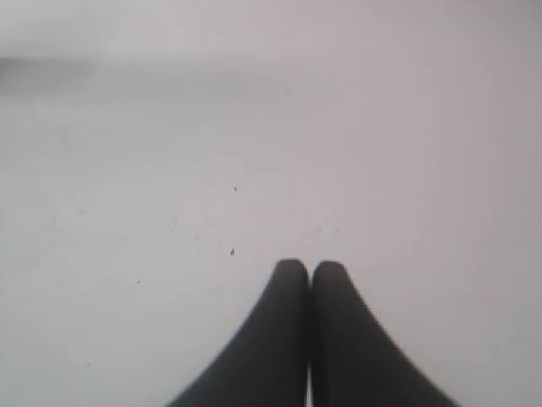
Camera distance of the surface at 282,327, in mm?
92mm
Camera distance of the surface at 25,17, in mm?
625mm
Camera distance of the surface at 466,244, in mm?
368mm
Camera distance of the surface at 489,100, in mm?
504mm
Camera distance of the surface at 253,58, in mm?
562mm
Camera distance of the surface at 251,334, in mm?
90mm
